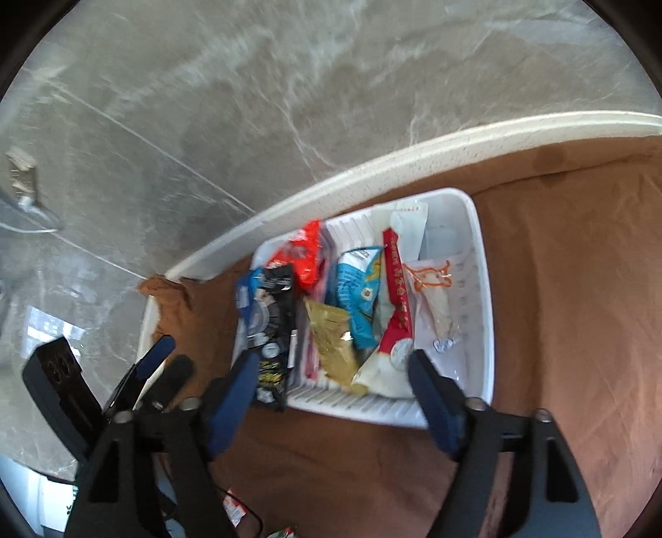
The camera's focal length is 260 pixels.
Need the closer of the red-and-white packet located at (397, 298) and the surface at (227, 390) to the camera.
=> The surface at (227, 390).
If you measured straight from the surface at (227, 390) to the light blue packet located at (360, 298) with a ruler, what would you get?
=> 5.7 inches.
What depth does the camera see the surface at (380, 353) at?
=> 7.1 inches.
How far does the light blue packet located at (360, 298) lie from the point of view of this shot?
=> 8.2 inches.
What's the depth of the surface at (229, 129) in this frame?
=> 7.6 inches.
